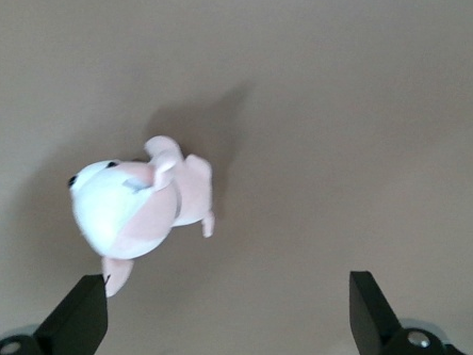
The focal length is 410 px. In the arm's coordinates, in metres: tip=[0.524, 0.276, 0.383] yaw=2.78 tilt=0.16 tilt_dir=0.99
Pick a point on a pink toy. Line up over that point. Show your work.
Pink toy: pixel (128, 204)
Going straight down, the gripper lands at: (253, 93)
Gap right in the picture ≈ -0.120 m
Gap up in the picture ≈ -0.079 m
Picture right, in the arm's axes = (cos(yaw), sin(yaw)) = (cos(2.78), sin(2.78)) = (-0.935, 0.354)
Picture up, in the arm's axes = (-sin(yaw), cos(yaw)) = (-0.354, -0.935)
Move = gap right × picture right + gap up × picture up = -0.120 × (-0.935, 0.354) + (-0.079) × (-0.354, -0.935) = (0.140, 0.031) m
Target = tip + move = (0.524, 0.276) + (0.140, 0.031) = (0.664, 0.307) m
Distance to move = √(0.140² + 0.031²) = 0.143 m
Already lined up (within 0.02 m)? 0.143 ≥ 0.02, so no
